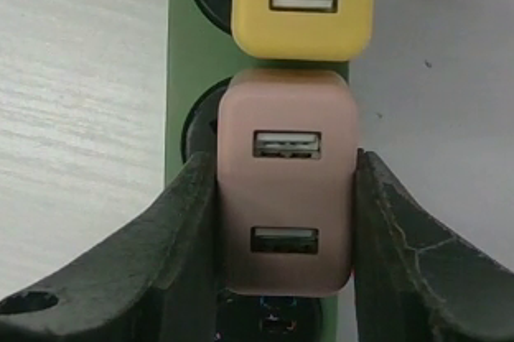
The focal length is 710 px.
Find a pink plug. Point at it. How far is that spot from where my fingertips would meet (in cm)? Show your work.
Where the fingertips would meet: pixel (285, 165), depth: about 15.0 cm
Pink plug: pixel (287, 181), depth: about 12.9 cm
Ahead = object depth - fingertip depth = 12.9 - 15.0 = -2.1 cm
Right of the fingertips: about 0.1 cm
Down from the fingertips: about 0.1 cm
Distance = sqrt(ahead^2 + right^2 + down^2) = sqrt((-2.1)^2 + 0.1^2 + 0.1^2) = 2.1 cm
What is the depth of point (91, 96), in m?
0.204
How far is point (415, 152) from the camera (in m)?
0.209
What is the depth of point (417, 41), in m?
0.206
